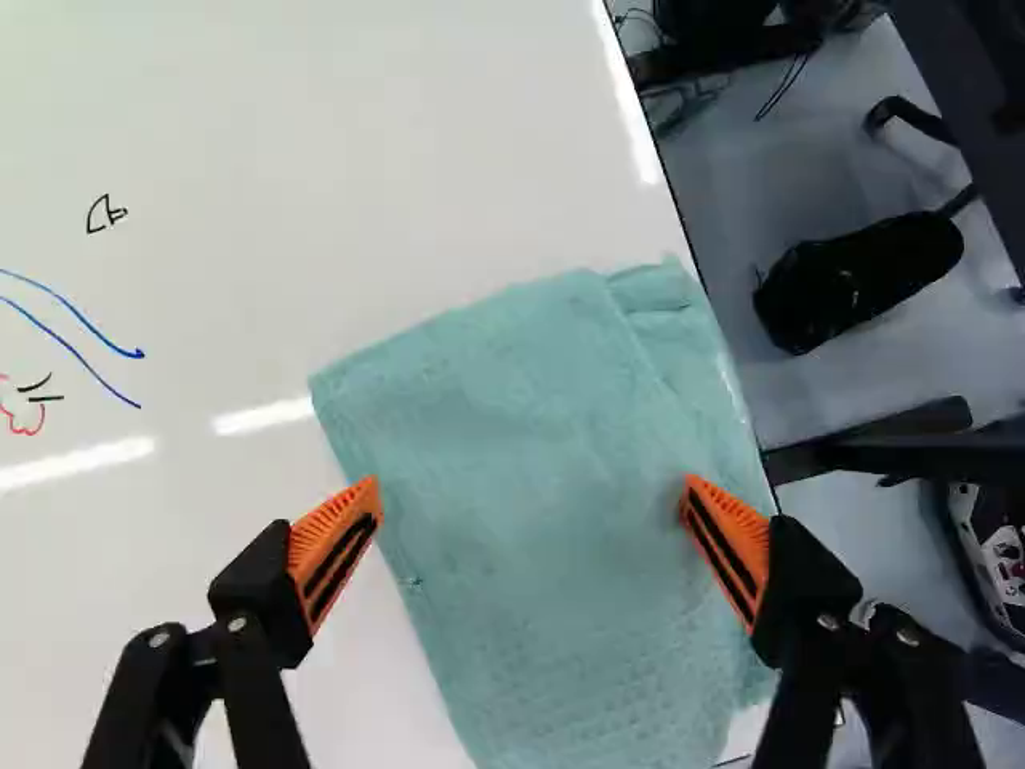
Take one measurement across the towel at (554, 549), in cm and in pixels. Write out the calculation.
Physical size ≈ 19.5 cm
Edges: (408, 614), (758, 459)
Apparent size = √((758 - 408)² + (614 - 459)²) = 383 px
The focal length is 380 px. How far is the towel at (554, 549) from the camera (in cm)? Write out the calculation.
Depth = focal length × physical size / apparent size = 380 × 19.5 / 383 = 19.3 cm
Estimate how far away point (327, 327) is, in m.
0.217
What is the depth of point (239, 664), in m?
0.094
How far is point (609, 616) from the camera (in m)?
0.180
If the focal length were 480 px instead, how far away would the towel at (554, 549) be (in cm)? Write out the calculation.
Depth = focal length × physical size / apparent size = 480 × 19.5 / 383 = 24.4 cm
